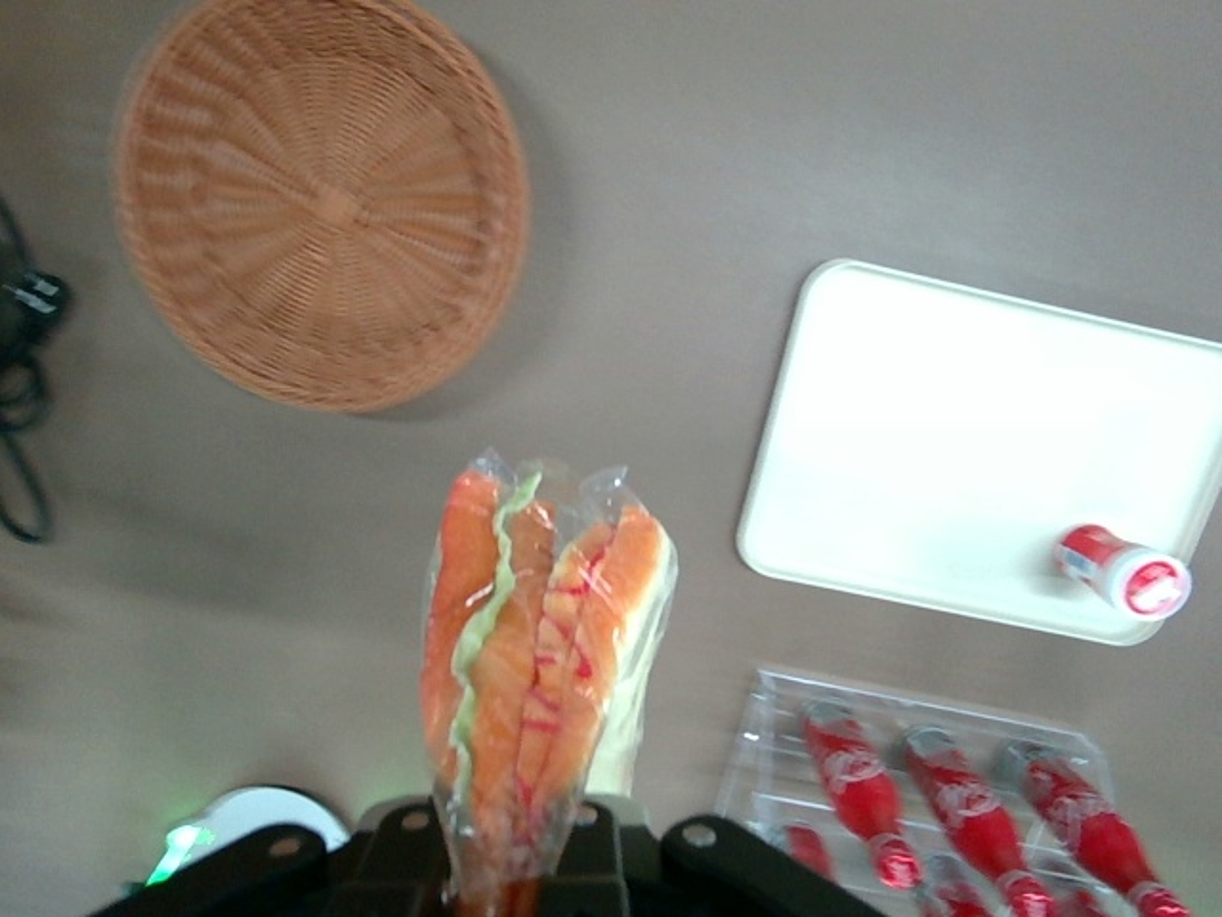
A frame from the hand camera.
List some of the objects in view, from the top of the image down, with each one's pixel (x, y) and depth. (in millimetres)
- round wicker basket: [325, 201], 554 mm
- white rectangular tray: [927, 442], 604 mm
- red and white bottle: [1144, 583], 548 mm
- red and white bottle: [856, 780], 569 mm
- clear plastic bin: [770, 782], 680 mm
- white round device: [245, 810], 681 mm
- red and white bottle: [972, 816], 567 mm
- red and white bottle: [1098, 839], 550 mm

